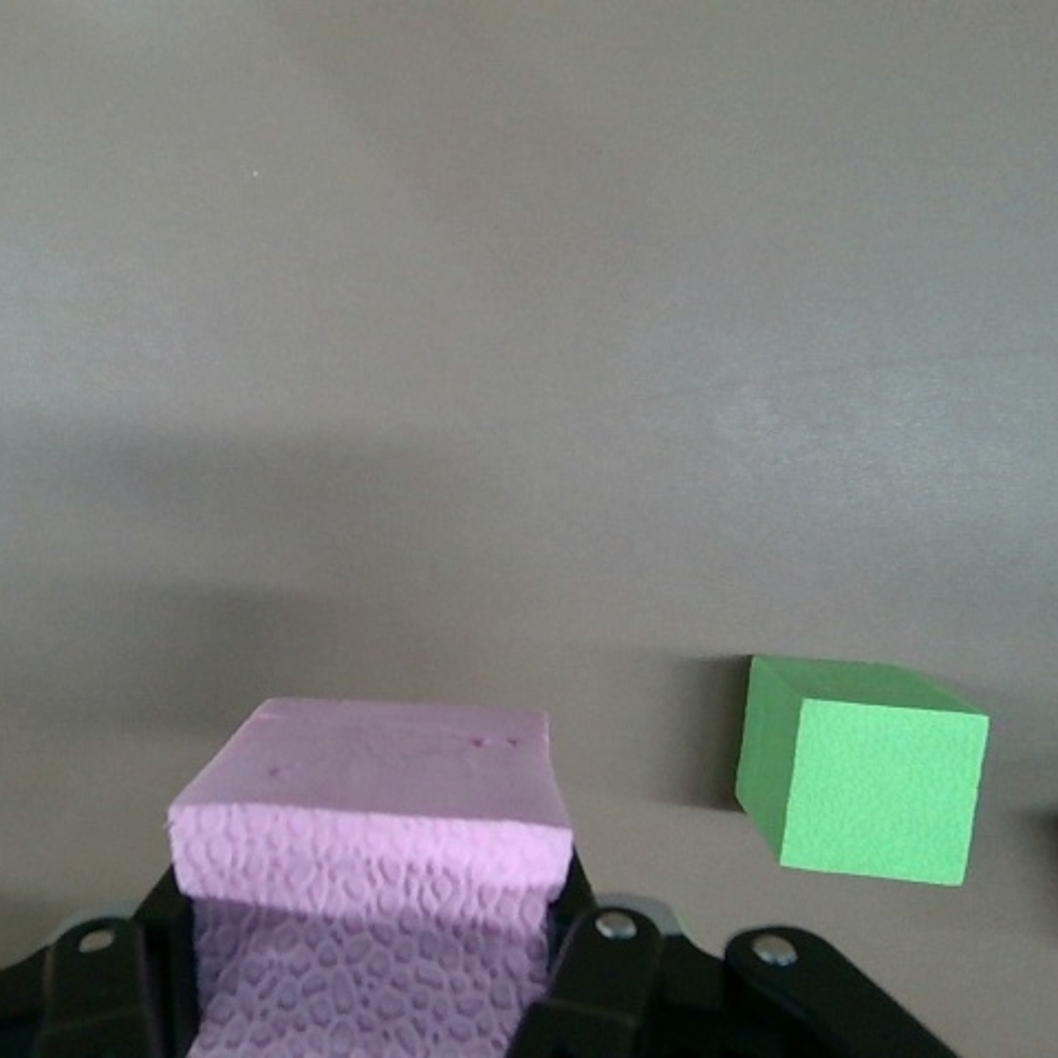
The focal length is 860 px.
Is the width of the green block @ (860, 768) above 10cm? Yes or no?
No
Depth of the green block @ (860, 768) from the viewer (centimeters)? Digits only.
28.6
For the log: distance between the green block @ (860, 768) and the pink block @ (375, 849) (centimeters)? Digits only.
22.6
